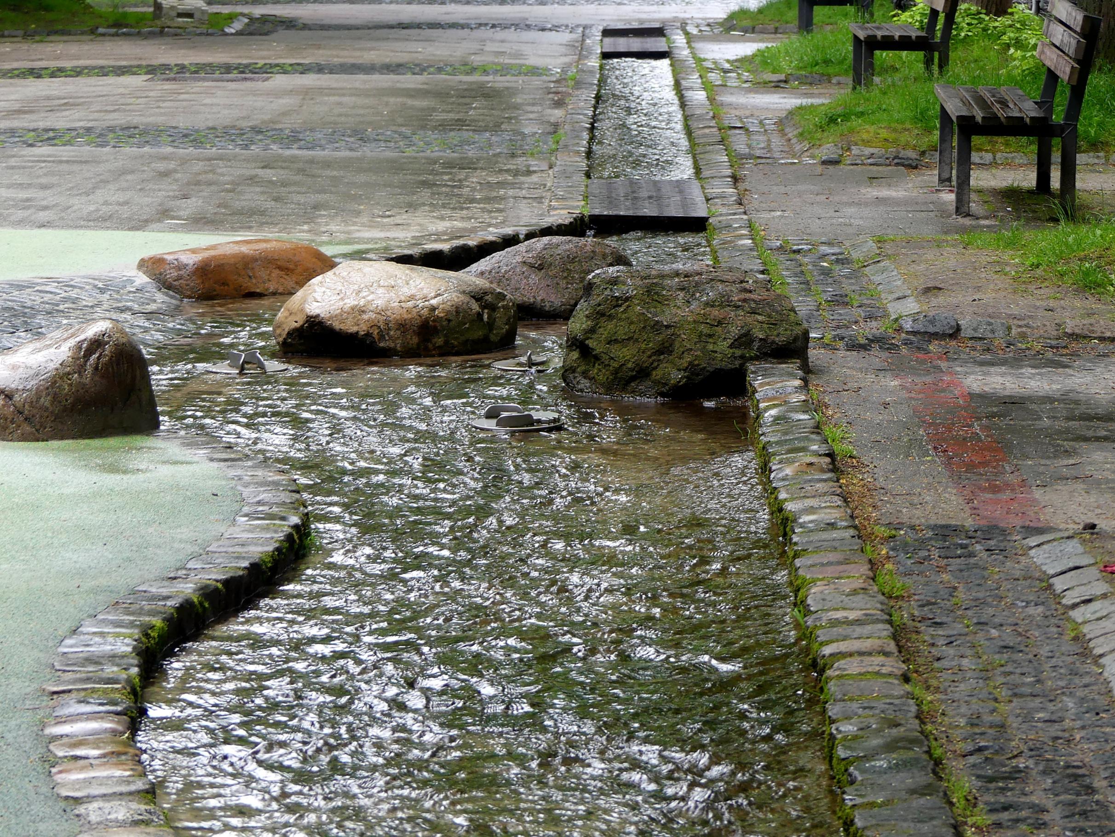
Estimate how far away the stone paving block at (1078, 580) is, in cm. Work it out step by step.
Edge pixels: (1052, 587), (1099, 570)
Real size ≈ 13.3 cm
Size in pixels = sqrt((1099 - 1052)^2 + (587 - 570)^2) = 50 px
Focal length ≈ 2680 px
Distance = focal length * real size / size in pixels = 2680 * 13.3 / 50 = 712.9 cm
